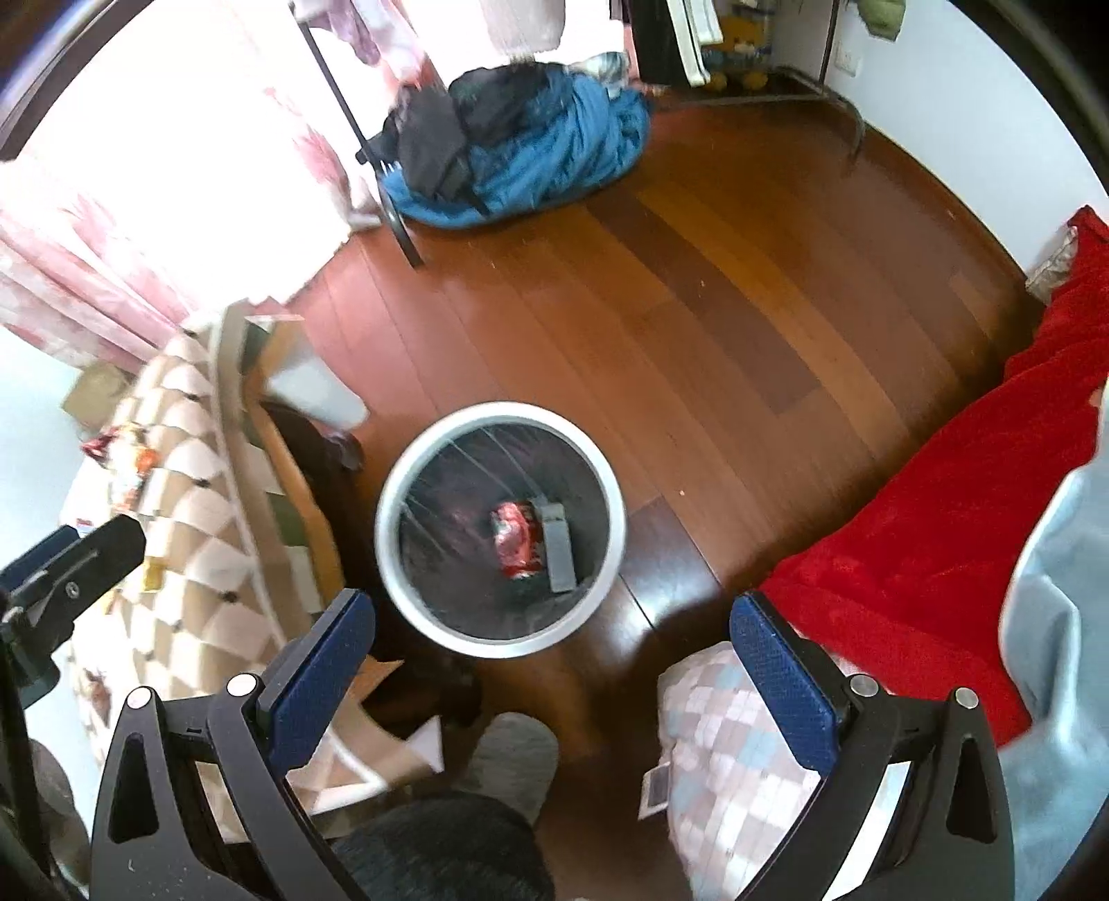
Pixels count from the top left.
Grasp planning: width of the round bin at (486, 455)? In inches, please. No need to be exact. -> roughly 10 in
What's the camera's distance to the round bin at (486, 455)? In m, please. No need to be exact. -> roughly 0.51 m
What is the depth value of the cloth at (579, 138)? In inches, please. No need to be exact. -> roughly 26 in
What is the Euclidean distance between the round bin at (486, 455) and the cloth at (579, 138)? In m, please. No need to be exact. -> roughly 0.68 m
